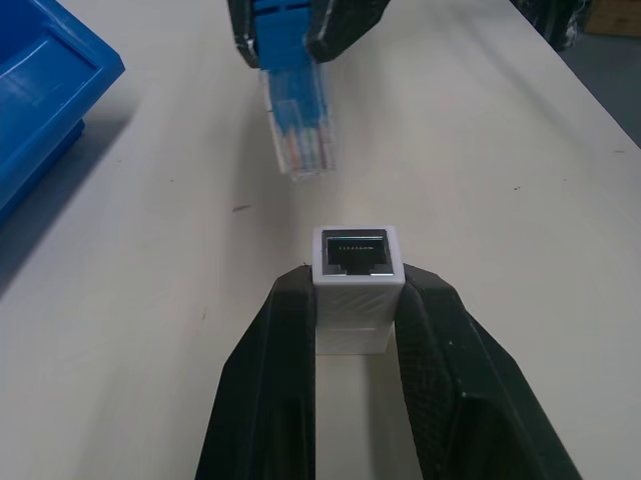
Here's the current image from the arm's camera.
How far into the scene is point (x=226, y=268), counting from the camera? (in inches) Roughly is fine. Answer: 5
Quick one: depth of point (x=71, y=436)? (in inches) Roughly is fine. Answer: 4
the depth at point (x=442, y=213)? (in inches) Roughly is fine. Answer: 6
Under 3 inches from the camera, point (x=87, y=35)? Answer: No.
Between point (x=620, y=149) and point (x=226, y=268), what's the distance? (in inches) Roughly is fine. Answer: 7
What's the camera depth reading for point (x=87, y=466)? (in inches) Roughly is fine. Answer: 4
